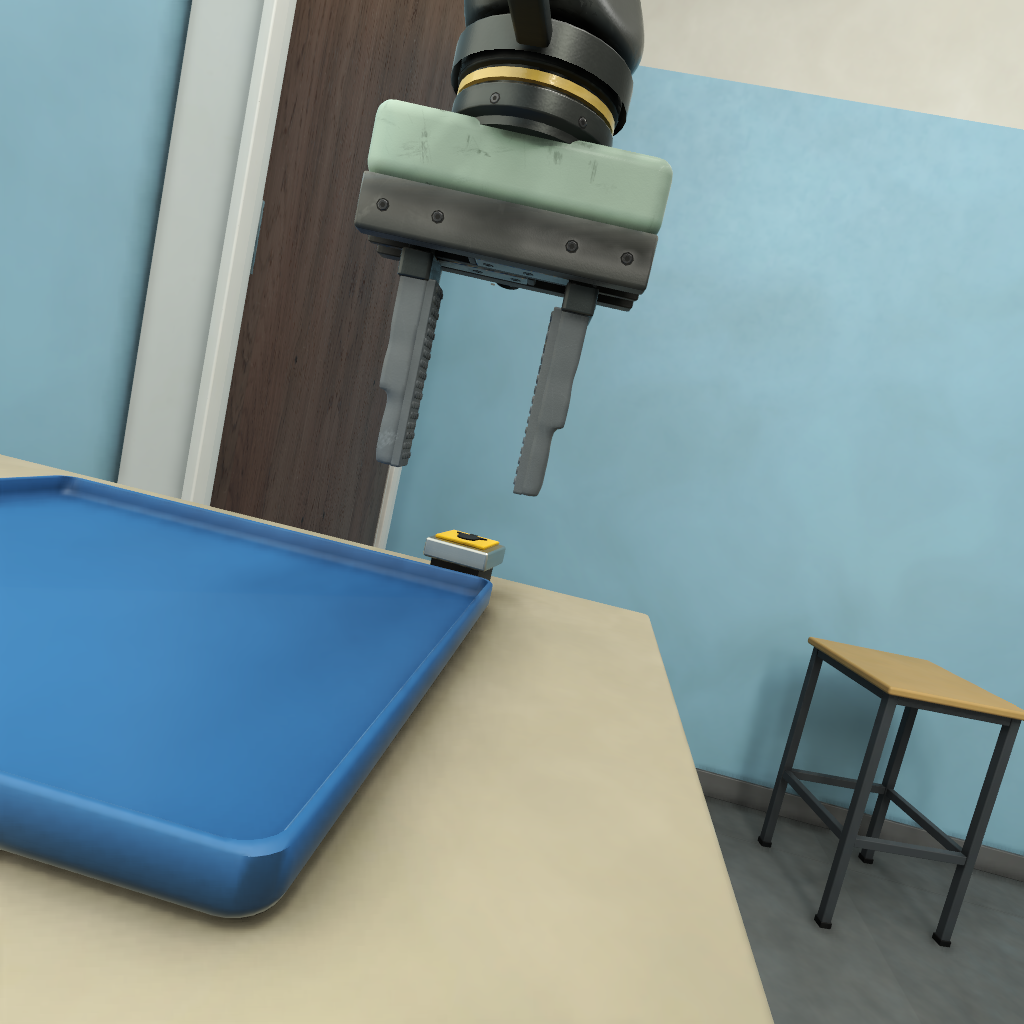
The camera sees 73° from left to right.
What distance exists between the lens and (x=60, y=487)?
349 millimetres

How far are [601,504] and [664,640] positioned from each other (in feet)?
1.387

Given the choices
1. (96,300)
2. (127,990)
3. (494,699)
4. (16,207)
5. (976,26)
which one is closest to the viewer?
(127,990)

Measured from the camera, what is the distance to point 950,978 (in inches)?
54.96

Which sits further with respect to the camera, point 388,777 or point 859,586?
point 859,586

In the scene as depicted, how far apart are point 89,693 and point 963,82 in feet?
7.453

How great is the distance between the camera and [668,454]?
188.5 centimetres

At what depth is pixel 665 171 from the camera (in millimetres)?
248

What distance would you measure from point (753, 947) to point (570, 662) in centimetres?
141.5

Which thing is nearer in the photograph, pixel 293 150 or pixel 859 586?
pixel 293 150

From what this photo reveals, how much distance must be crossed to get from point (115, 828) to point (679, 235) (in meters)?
1.960

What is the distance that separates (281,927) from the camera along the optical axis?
11.1cm

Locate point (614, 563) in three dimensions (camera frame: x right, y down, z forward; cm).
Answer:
(28.8, 14.5, 193.0)

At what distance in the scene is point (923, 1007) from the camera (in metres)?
1.295

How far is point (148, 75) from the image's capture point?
0.776 meters

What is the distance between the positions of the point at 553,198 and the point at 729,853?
1789 mm

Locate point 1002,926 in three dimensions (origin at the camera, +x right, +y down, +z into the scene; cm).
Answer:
(116.2, 98.2, 162.6)

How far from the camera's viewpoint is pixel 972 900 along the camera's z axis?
5.615 ft

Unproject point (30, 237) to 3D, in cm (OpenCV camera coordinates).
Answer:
(-47.4, -27.0, 67.6)

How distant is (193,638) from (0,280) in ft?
2.124

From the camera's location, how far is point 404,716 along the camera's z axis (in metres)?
0.181

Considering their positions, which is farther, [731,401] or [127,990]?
[731,401]

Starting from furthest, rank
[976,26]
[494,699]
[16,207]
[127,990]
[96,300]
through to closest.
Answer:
[976,26]
[96,300]
[16,207]
[494,699]
[127,990]
